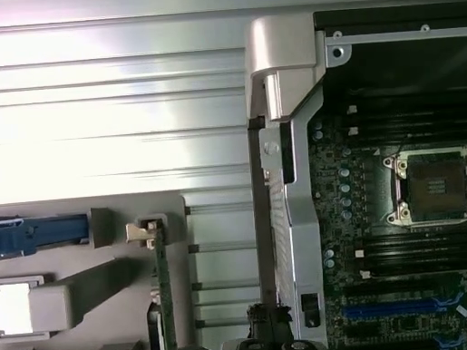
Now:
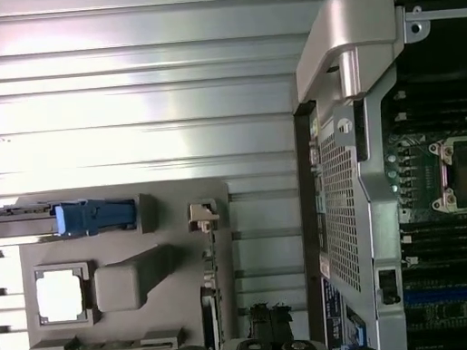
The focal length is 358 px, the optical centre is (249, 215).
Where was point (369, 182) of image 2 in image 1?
[294, 205]
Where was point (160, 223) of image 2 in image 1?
[117, 236]
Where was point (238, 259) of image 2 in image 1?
[194, 272]
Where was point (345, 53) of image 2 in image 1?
[269, 77]
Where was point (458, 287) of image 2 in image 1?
[413, 301]
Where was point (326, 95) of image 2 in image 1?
hidden
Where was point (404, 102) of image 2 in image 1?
[356, 116]
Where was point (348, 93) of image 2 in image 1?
[273, 116]
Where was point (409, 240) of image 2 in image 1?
[361, 255]
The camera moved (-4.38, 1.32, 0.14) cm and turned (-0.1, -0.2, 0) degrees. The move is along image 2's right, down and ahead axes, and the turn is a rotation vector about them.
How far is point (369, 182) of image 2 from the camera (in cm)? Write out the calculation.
In image 1: (294, 205)
Lens distortion: small
Without the rotation = (294, 205) rotated by (0.1, 0.2, 0) degrees = (295, 204)
Parallax in x = 295 - 369 = -74 px
Pixels from centre = 295 - 249 = 46 px
Depth = (focal length · move right - pixels from centre · move ahead) / parallax = (358 · (-4.38) - 46 · 0.14) / (-74) = (-1568.04 - 6.44) / (-74) = -1574.48 / (-74) = 21.3 cm
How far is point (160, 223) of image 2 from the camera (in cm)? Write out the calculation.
In image 1: (117, 236)
Lens distortion: small
Without the rotation = (117, 236) rotated by (0.1, 0.2, 0) degrees = (118, 235)
Parallax in x = 118 - 160 = -42 px
Pixels from centre = 118 - 249 = -131 px
Depth = (focal length · move right - pixels from centre · move ahead) / parallax = (358 · (-4.38) - (-131) · 0.14) / (-42) = (-1568.04 - (-18.34)) / (-42) = -1549.7 / (-42) = 36.9 cm
